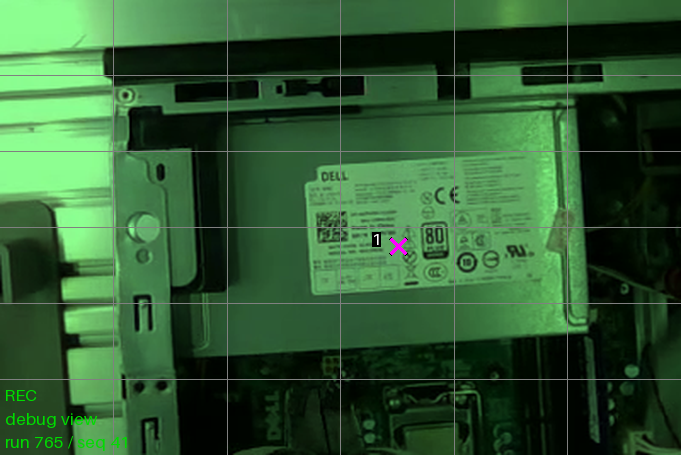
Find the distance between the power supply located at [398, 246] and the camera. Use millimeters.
223 mm
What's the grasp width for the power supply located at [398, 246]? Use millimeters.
78 mm
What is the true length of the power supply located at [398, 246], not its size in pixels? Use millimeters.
119 mm
